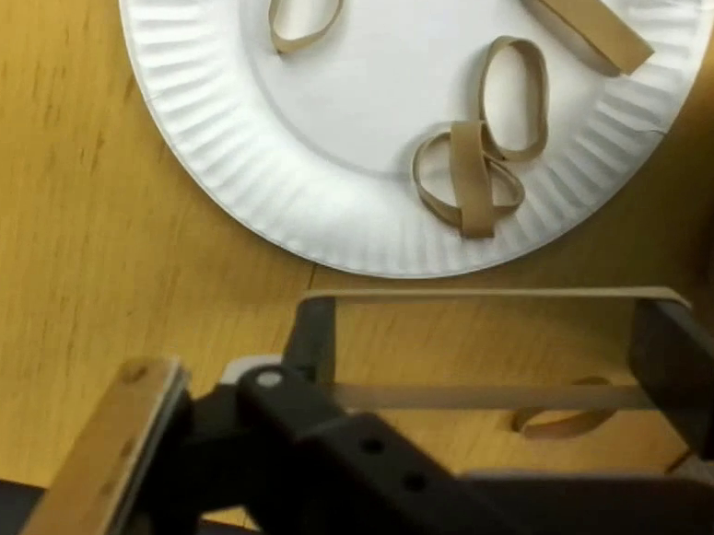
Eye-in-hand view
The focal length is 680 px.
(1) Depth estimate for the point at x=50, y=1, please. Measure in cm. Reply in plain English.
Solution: Seen from the camera, the point at x=50, y=1 lies at a depth of 26.7 cm.
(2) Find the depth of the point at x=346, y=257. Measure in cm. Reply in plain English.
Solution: The point at x=346, y=257 has a depth from the camera of 30.2 cm.
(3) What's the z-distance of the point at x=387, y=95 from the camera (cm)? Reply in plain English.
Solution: The point at x=387, y=95 sits 27.8 cm from the camera.
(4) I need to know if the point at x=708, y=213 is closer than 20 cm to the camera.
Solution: no
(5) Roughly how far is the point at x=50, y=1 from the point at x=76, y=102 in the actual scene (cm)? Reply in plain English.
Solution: The distance of the point at x=50, y=1 from the point at x=76, y=102 is about 4.0 cm.
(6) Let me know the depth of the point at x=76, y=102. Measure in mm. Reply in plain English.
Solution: The distance between the lens and the point at x=76, y=102 is 285 mm.
